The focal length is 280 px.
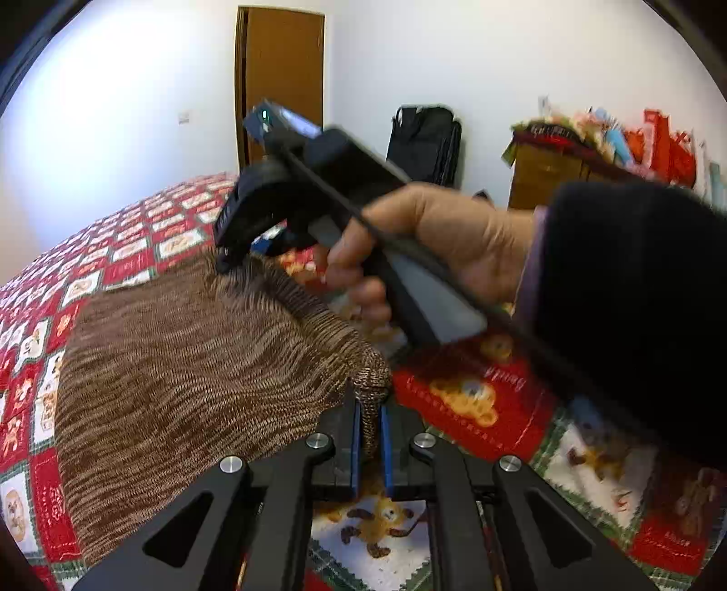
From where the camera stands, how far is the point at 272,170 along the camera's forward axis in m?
0.130

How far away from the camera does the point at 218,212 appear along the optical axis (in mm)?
478

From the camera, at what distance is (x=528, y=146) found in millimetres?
838

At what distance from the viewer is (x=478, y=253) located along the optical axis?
0.133 meters

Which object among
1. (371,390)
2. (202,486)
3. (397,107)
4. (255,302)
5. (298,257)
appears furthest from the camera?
(397,107)

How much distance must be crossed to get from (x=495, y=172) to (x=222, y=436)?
1.875 metres

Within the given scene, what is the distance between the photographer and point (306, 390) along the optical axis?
0.427 ft

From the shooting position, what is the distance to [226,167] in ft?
6.079

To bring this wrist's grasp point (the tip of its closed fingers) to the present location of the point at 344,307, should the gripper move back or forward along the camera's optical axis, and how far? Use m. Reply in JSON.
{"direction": "forward", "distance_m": 0.095}

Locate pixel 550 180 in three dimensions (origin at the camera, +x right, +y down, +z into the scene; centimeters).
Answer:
(73.0, -53.0, 84.4)

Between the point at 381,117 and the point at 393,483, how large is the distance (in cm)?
242.1

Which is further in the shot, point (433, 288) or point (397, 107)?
point (397, 107)

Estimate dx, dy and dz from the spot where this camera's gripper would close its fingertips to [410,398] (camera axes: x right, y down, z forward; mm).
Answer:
(26, 14, 23)

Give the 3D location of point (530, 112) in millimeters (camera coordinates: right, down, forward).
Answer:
(926, -1137, 1071)

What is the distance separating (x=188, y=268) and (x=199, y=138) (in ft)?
7.074

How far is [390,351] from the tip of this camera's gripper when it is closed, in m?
0.057

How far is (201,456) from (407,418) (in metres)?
0.092

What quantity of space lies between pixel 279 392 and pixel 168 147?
2277 mm

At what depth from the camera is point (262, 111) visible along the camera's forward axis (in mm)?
149

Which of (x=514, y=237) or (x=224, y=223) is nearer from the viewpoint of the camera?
(x=514, y=237)

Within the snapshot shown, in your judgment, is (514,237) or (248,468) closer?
(248,468)

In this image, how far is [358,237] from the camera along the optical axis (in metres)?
0.138

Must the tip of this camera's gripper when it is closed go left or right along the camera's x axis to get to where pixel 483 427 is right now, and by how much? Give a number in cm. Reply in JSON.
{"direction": "right", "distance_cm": 6.3}

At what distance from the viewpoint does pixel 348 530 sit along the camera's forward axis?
9.8 cm

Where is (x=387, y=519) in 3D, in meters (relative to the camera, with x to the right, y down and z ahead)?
(0.009, 0.093, 0.101)

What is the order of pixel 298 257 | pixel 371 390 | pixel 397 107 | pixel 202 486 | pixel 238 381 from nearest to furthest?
pixel 202 486
pixel 371 390
pixel 238 381
pixel 298 257
pixel 397 107

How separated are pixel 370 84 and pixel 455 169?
1092 mm
